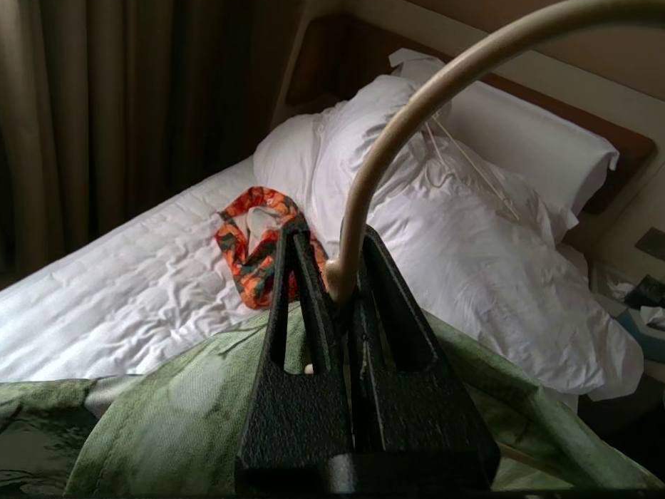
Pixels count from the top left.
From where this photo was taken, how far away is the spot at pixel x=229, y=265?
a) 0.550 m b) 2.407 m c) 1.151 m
c
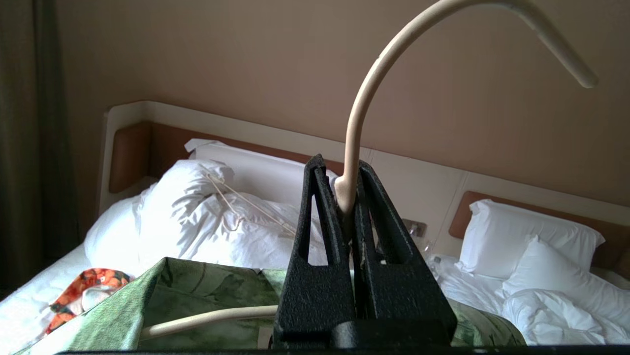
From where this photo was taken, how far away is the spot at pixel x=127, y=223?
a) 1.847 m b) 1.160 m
b
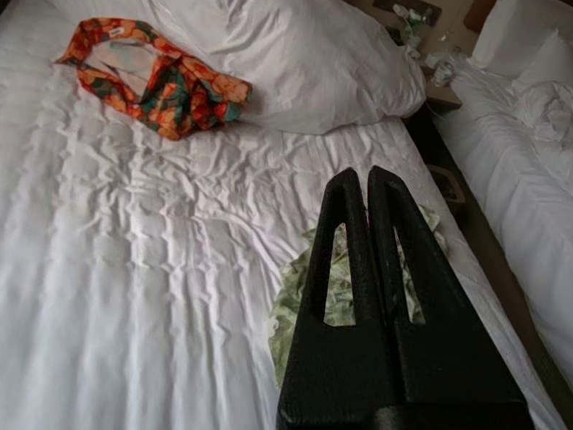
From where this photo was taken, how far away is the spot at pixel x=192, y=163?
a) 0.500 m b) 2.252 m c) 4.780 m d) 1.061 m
d
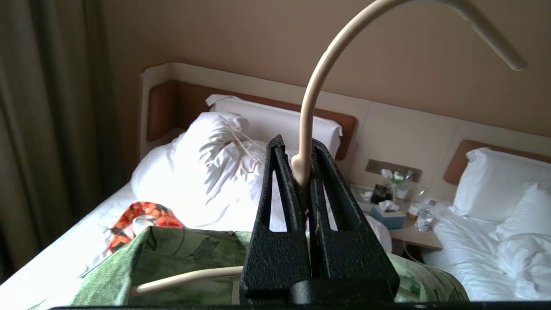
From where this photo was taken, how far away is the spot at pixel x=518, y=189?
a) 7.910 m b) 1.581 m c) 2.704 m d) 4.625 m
b
